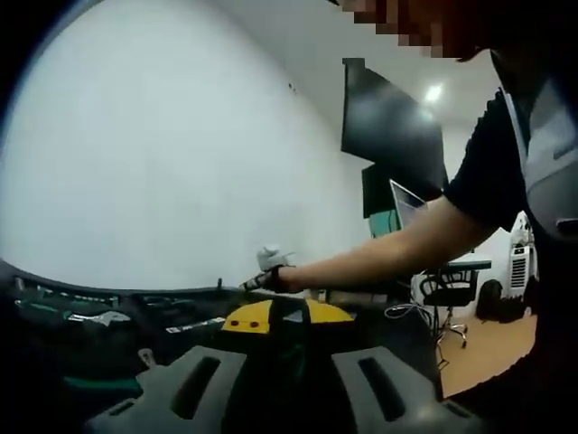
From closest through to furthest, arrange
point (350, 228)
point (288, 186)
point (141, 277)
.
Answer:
point (141, 277) → point (288, 186) → point (350, 228)

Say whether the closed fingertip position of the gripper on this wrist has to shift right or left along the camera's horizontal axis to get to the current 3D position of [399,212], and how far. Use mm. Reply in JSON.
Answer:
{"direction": "right", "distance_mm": 307}

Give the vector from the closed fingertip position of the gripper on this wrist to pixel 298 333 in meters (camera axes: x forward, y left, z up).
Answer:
(0.095, -0.011, -0.103)

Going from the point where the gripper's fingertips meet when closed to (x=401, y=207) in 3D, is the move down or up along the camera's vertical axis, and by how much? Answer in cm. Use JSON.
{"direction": "up", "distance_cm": 7.7}

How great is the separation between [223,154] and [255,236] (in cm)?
41.5

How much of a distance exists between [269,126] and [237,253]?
80.1 cm

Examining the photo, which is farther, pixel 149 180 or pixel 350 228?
pixel 350 228

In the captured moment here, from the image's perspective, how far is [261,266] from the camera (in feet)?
1.74

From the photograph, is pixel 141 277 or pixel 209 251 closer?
pixel 141 277

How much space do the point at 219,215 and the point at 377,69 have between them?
6.030ft

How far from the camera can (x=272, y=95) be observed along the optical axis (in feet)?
3.87

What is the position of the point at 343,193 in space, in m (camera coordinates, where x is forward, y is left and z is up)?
(1.946, -0.540, 0.236)

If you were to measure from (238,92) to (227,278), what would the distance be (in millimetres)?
985

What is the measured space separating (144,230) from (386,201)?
112.0 cm

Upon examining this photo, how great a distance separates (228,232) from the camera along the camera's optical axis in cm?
77.9

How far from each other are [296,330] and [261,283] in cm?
30.4

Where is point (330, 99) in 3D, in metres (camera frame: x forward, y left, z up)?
(1.718, -0.411, 1.239)

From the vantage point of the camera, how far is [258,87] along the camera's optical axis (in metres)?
1.06

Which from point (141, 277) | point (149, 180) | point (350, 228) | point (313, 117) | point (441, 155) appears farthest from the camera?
point (350, 228)

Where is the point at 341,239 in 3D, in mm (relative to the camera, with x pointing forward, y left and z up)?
(1760, -471, -214)

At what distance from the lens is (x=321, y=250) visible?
4.731ft

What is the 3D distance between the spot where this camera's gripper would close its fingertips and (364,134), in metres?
0.52

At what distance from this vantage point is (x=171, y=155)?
22.58 inches

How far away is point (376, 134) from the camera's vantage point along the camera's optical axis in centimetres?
51.0

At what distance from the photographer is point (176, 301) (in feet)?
1.02

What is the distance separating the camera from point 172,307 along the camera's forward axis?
267 mm

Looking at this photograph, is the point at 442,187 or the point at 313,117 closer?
the point at 442,187
